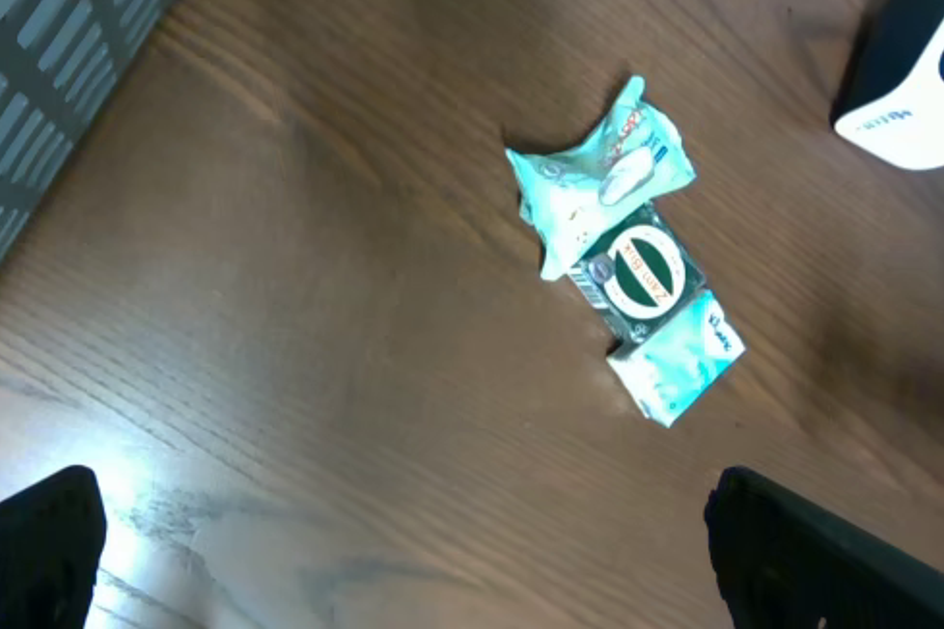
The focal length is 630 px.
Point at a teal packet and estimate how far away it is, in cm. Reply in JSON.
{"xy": [585, 184], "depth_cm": 35.0}
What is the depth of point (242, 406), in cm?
34.4
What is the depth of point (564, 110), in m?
0.39
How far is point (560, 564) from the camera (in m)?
0.39
